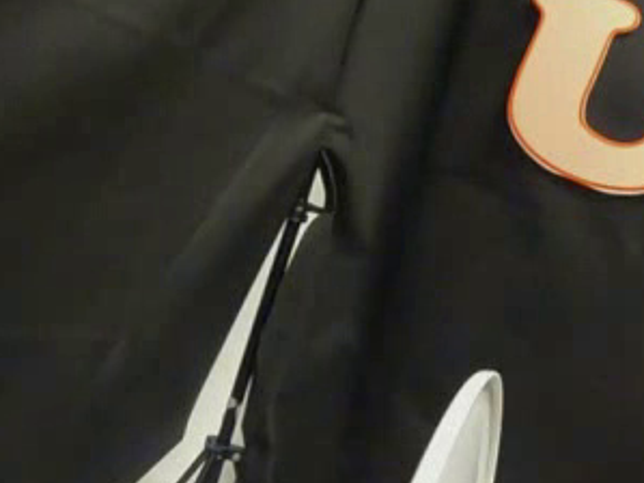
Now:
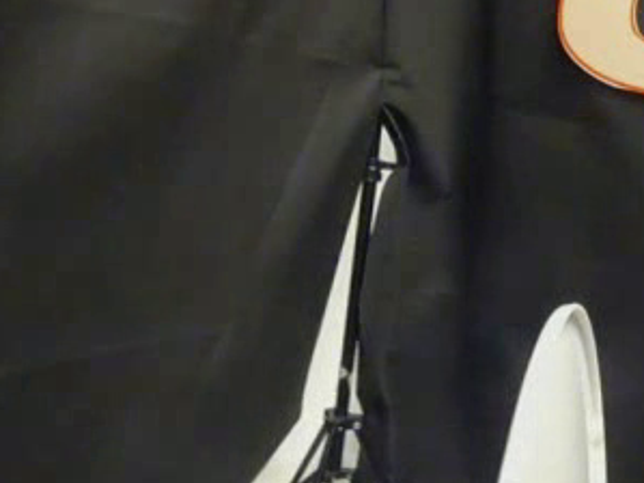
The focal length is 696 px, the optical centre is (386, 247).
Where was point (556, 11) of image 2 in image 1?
[510, 87]
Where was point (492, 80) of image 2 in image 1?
[432, 144]
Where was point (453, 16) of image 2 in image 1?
[410, 73]
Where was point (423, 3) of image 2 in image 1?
[384, 55]
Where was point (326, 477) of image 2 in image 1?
out of view
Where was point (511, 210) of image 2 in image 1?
[422, 271]
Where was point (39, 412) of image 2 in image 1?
out of view
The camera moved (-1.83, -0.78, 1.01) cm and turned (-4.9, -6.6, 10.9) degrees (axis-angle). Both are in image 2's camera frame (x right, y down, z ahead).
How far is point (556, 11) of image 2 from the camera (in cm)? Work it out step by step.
Same point in image 1: (510, 87)
Lens distortion: too large to triangulate
Depth ≈ 117.4 cm
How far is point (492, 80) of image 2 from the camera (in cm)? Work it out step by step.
Same point in image 1: (432, 144)
Lens distortion: too large to triangulate
Depth ≈ 129.7 cm
